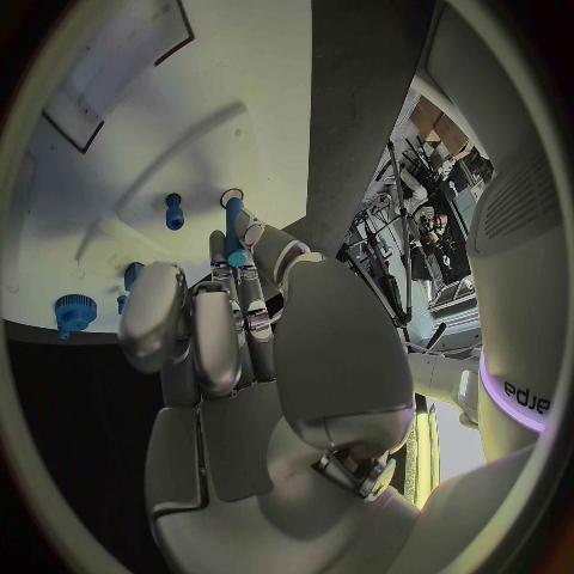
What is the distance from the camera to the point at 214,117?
7.5cm

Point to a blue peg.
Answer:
(232, 236)

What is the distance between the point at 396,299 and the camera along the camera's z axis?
55.7 centimetres

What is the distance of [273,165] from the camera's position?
134 mm

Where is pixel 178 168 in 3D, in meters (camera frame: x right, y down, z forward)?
(-0.072, -0.065, 0.085)

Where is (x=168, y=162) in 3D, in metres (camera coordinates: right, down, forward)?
(-0.077, -0.066, 0.078)

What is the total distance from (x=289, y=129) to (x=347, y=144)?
0.083 metres

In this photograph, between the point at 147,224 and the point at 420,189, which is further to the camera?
the point at 420,189

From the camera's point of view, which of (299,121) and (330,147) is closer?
(299,121)

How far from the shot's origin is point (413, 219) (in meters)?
1.753

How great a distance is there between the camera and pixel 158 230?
0.376 ft

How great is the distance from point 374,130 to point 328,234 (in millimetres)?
232

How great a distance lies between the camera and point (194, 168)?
0.092 m

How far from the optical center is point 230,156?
103mm

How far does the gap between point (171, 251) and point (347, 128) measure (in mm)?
214

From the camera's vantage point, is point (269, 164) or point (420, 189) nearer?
point (269, 164)

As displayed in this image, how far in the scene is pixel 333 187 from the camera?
21.3 centimetres

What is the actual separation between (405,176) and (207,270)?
2.374m
